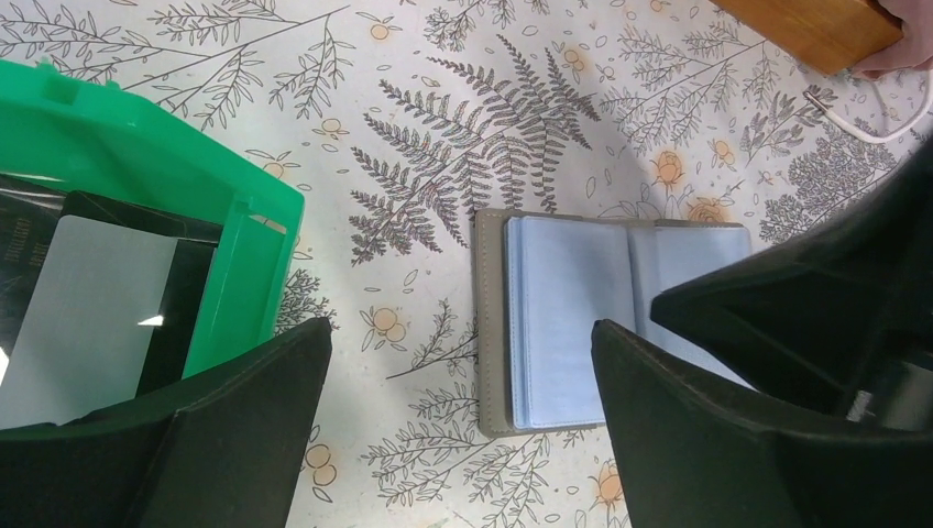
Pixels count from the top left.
> Question for the scene: gripper goes 0.07 m ahead in its facing direction — is the green bin at (143, 177) still beyond it? Write 1 for yes and 0 for no.
0
> How far do the arm's fingertips sit from the card holder at (573, 331) in m? Digits only.
0.088
> remaining fingertip advance to the credit cards at (94, 319) in m? Digits only.
0.009
